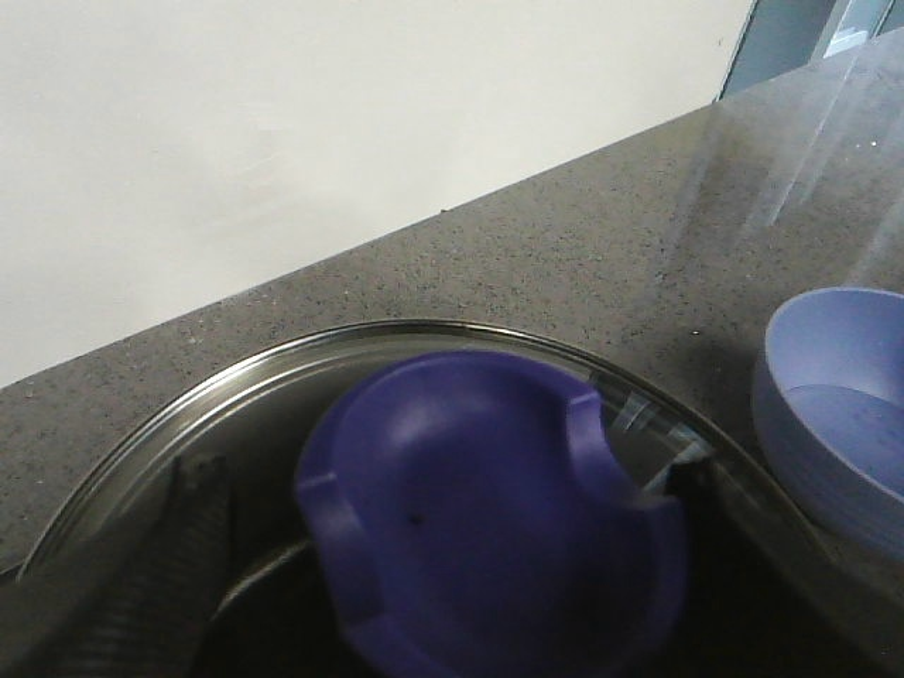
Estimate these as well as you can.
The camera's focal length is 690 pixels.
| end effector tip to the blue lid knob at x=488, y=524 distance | 7 mm |
